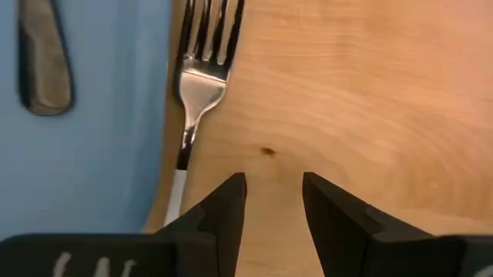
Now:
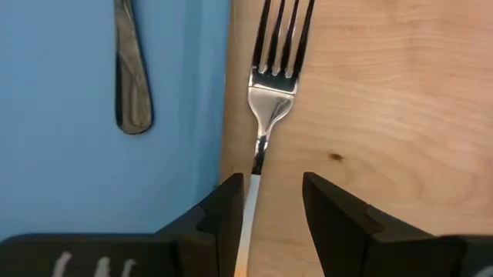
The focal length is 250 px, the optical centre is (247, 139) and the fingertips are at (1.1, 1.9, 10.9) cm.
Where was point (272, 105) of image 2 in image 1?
[202, 93]
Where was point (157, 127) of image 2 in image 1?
[78, 109]
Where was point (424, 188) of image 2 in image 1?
[349, 181]
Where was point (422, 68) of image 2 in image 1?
[352, 66]
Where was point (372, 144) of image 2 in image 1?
[304, 138]
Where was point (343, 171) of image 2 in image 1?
[274, 166]
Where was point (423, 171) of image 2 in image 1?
[348, 167]
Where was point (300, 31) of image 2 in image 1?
[233, 13]
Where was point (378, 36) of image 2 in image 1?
[311, 29]
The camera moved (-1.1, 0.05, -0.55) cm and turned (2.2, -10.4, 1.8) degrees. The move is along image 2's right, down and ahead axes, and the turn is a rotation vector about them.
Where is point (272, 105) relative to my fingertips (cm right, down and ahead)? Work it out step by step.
Match in image 1: (202, 93)
Lens distortion: small
With the camera's turn undone = (202, 93) rotated by (-2.2, 10.4, -1.8) degrees = (247, 104)
Shift in x = 247 - 272 = -25 px
Pixels from centre = 247 - 247 = 0 px
Depth = (focal length * move right - pixels from centre * move ahead) / shift = (250 * (-1.1) - 0 * (-0.55)) / (-25) = (-275 - 0) / (-25) = -275 / (-25) = 11.0 cm
Right of the camera = (x - centre x) * depth / focal length = (272 - 247) * 11.0 / 250 = 1.1 cm
Down from the camera = (y - centre y) * depth / focal length = (105 - 139) * 11.0 / 250 = -1.5 cm
Offset = (right, down, depth) - fingertips = (1.1, -1.5, 11.0) - (1.1, 1.9, 10.9) = (0.0, -3.4, 0.1) cm
Between the fingers? no
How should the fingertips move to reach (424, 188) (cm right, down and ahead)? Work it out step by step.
Match in image 1: (349, 181)
Lens distortion: small, but the point shifts too little to triangulate reliably
Estimated depth ~ 11.1 cm
Right of the camera = (x - centre x) * depth / focal length = (424 - 247) * 11.1 / 250 = 7.9 cm
Down from the camera = (y - centre y) * depth / focal length = (188 - 139) * 11.1 / 250 = 2.2 cm
Offset = (right, down, depth) - fingertips = (7.9, 2.2, 11.1) - (1.1, 1.9, 10.9) = (6.8, 0.3, 0.2) cm
Between the fingers? no
